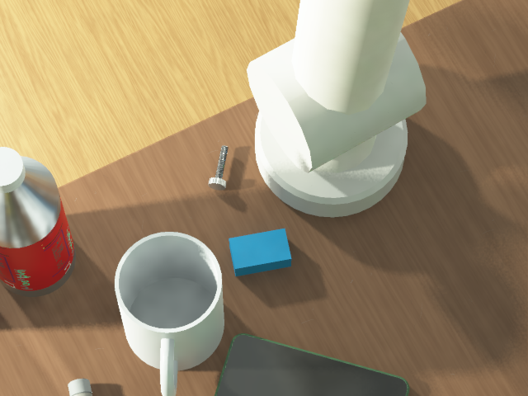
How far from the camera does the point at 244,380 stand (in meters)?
1.257

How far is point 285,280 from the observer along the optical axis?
129.8 cm

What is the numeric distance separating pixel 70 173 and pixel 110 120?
86 millimetres

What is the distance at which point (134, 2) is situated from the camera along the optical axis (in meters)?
2.091

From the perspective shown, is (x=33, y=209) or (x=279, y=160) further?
(x=279, y=160)

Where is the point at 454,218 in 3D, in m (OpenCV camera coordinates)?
(0.155, 0.016, 1.320)

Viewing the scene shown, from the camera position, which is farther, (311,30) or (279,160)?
(279,160)

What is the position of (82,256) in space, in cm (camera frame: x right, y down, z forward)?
(-14.6, 4.7, 130.6)

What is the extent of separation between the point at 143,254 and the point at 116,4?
3.005 feet

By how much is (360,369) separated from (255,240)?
133 millimetres

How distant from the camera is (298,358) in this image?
4.148ft

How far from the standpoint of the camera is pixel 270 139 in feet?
4.292

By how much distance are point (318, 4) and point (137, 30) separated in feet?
3.433

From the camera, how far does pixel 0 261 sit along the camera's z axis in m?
1.229

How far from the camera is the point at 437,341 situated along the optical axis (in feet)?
4.195

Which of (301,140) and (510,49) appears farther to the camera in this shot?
(510,49)

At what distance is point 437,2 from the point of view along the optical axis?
209.3 centimetres

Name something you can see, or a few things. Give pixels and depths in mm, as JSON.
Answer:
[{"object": "block", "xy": [260, 252], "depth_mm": 1289}]
